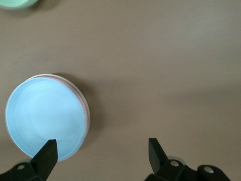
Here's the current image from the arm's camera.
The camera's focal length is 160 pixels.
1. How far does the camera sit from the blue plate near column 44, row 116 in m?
About 0.356 m.
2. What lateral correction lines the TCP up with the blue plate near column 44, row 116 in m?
Around 0.146 m left.
